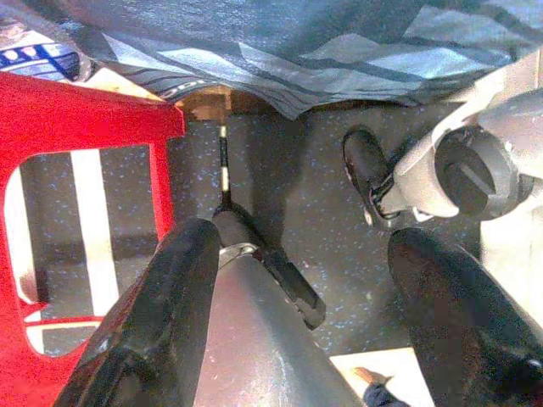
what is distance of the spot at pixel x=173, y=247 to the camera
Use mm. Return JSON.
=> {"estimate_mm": 77}
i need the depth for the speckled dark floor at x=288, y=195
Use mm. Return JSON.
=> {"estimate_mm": 655}
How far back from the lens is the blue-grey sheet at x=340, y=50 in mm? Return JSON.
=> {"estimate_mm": 289}
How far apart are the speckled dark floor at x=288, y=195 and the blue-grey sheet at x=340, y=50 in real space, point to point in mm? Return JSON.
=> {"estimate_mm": 384}
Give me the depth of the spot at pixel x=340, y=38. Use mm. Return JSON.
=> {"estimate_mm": 270}
